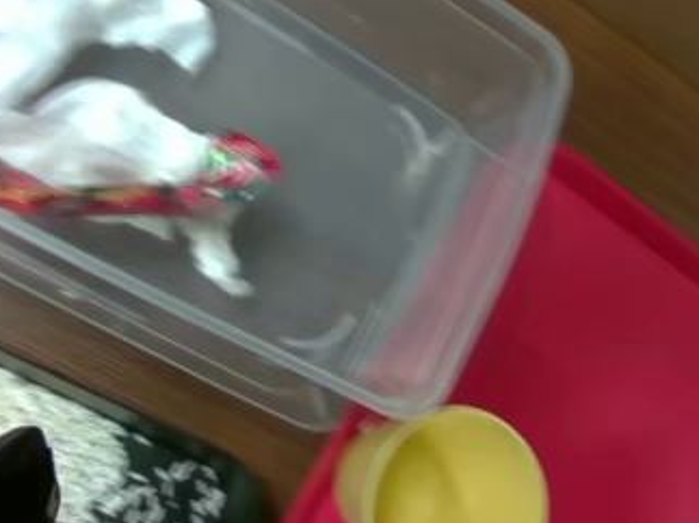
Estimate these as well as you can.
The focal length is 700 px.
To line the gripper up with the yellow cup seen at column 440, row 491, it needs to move 2 centimetres right.
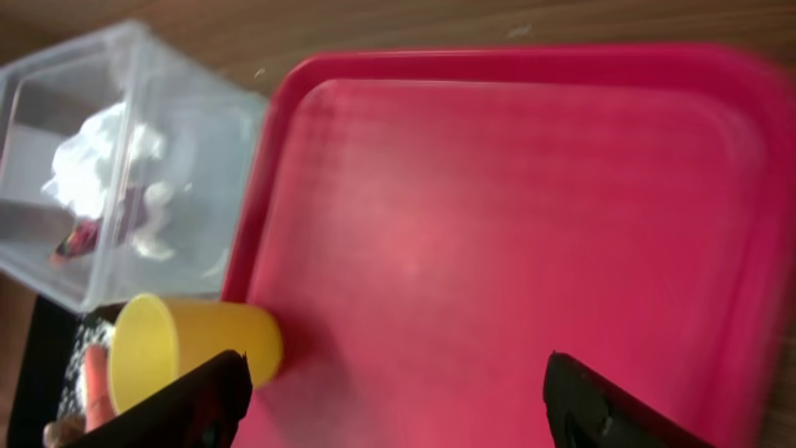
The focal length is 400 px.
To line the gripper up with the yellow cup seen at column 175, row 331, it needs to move 12 centimetres left.
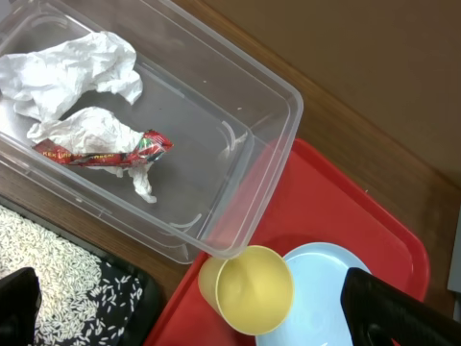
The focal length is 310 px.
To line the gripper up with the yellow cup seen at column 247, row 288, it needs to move 6 centimetres right.
